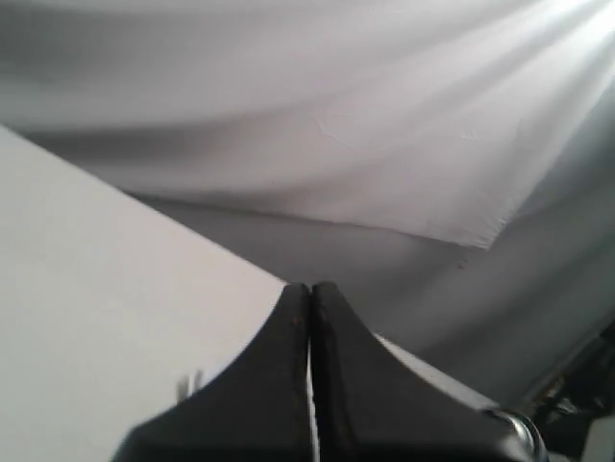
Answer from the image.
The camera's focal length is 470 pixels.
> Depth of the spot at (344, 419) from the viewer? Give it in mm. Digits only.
60
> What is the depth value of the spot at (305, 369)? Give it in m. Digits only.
0.081
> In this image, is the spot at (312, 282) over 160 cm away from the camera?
no
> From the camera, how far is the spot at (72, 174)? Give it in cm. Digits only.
63.3
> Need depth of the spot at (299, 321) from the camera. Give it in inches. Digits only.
3.7
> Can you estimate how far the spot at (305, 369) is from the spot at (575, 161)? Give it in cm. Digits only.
116.4
